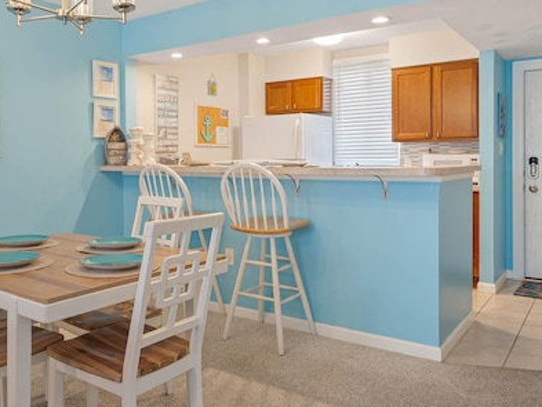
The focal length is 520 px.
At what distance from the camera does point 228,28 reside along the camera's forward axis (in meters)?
3.67

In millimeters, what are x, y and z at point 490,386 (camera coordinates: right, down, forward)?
(1048, 884, 2636)

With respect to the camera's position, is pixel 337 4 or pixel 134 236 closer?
pixel 134 236

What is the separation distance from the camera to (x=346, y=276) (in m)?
3.23

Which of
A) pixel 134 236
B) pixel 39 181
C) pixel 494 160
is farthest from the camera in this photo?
pixel 494 160

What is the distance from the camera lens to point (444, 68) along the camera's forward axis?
199 inches

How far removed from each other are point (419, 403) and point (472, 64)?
3478 millimetres

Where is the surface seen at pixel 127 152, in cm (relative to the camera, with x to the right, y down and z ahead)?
(-117, -41, 417)

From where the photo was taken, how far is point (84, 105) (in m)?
3.92

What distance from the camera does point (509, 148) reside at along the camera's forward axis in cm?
492

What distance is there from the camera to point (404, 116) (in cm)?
532

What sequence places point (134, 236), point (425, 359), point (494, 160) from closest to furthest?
point (134, 236) → point (425, 359) → point (494, 160)

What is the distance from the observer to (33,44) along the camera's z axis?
11.5 ft

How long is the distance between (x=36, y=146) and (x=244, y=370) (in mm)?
2150

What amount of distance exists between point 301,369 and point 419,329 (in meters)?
0.72

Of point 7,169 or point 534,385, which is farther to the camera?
point 7,169

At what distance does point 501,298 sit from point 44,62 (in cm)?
390

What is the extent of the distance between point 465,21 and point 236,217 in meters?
1.93

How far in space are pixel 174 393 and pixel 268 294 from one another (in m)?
1.24

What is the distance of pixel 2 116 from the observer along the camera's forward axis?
11.0 feet

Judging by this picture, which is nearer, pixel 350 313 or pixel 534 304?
pixel 350 313

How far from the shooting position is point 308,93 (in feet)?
19.5

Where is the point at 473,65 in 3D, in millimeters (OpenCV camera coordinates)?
(1810, -1242, 4905)
